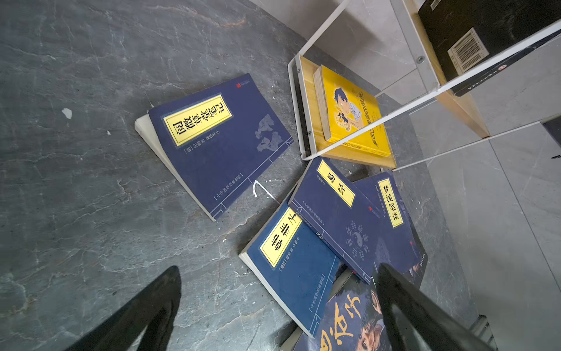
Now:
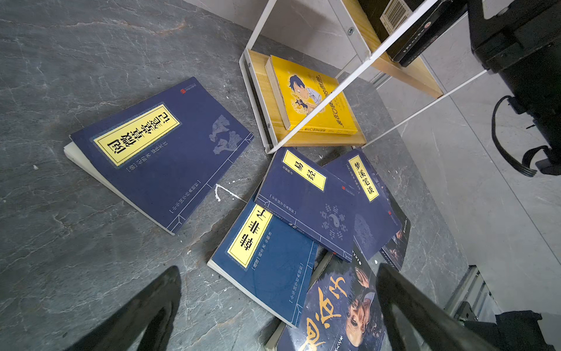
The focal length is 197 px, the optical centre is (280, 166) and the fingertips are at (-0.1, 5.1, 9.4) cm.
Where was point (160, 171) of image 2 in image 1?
[210, 158]
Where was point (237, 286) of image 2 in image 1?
[263, 283]
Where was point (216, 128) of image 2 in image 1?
[262, 126]
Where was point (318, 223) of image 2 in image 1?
[343, 238]
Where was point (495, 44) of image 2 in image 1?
out of view
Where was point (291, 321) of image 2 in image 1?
[309, 330]
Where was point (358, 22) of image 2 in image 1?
[428, 51]
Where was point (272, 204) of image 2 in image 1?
[304, 210]
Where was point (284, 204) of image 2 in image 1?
[314, 212]
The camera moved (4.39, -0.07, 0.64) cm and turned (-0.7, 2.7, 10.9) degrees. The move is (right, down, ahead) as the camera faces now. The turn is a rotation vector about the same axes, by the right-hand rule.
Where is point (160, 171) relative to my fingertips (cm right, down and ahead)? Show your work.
Same point in image 1: (210, 158)
Lens distortion: small
Without the rotation = (210, 158) rotated by (0.7, -2.7, -10.9) degrees = (199, 170)
Disparity in x = 199 − 160 = 39 px
Pixels from centre = 199 − 280 = -81 px
Depth = (focal length × move right − pixels from centre × move ahead) ÷ disparity = (197 × 4.39 − (-81) × 0.64) ÷ 39 = (864.83 − (-51.84)) ÷ 39 = 916.67 ÷ 39 = 23.5 cm
Right of the camera = (x − centre x) × depth ÷ focal length = (160 − 280) × 23.5 ÷ 197 = -14.3 cm
Down from the camera = (y − centre y) × depth ÷ focal length = (171 − 166) × 23.5 ÷ 197 = 0.6 cm
From the fingertips = (right, down, depth) − fingertips = (-14.3, 0.6, 23.5) − (-0.1, 5.1, 9.4) = (-14.2, -4.5, 14.1) cm
Between the fingers? no
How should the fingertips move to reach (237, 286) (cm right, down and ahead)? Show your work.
Same point in image 1: (263, 283)
Lens distortion: small
Without the rotation = (263, 283) rotated by (0.7, -2.7, -10.9) degrees = (276, 282)
Disparity in x = 276 − 237 = 39 px
Pixels from centre = 276 − 280 = -4 px
Depth = (focal length × move right − pixels from centre × move ahead) ÷ disparity = (197 × 4.39 − (-4) × 0.64) ÷ 39 = (864.83 − (-2.56)) ÷ 39 = 867.39 ÷ 39 = 22.2 cm
Right of the camera ≈ -4.8 cm
Down from the camera ≈ 12.6 cm
From the fingertips = (right, down, depth) − fingertips = (-4.8, 12.6, 22.2) − (-0.1, 5.1, 9.4) = (-4.7, 7.5, 12.8) cm
Between the fingers? no
